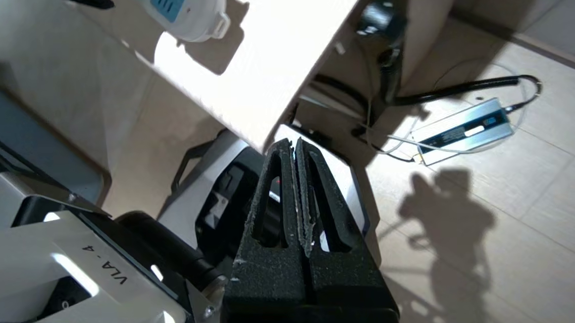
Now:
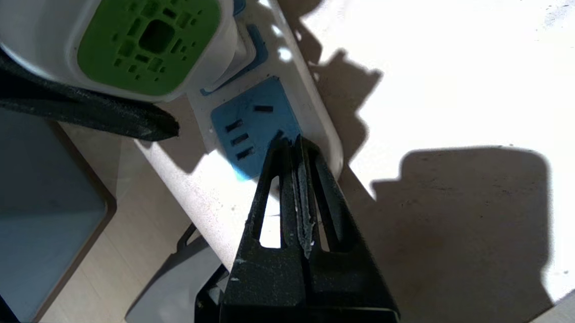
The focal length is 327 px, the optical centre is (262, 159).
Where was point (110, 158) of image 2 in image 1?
[106, 160]
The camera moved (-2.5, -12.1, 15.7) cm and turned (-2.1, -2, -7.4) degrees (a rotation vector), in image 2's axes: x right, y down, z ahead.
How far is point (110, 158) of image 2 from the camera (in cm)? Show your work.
Match in image 1: (106, 160)
Lens distortion: small
Corrected for the turn = (106, 160) rotated by (2.1, 2, 7.4) degrees = (121, 129)
Parallax in y = 129 - 158 = -29 px
Pixels from centre = 129 - 159 = -30 px
Depth = (focal length * move down - pixels from centre * move ahead) / parallax = (327 * (-12.1) - (-30) * 15.7) / (-29) = (-3956.7 - (-471)) / (-29) = -3485.7 / (-29) = 120.2 cm
